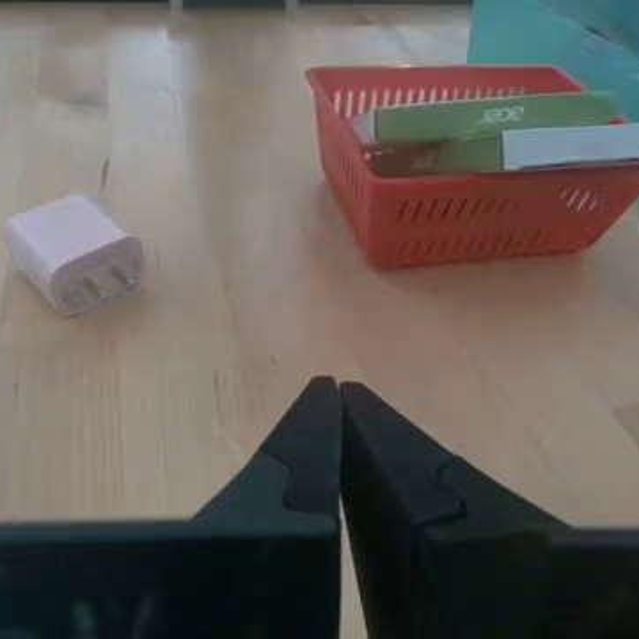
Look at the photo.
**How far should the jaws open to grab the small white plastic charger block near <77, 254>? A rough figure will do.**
44mm

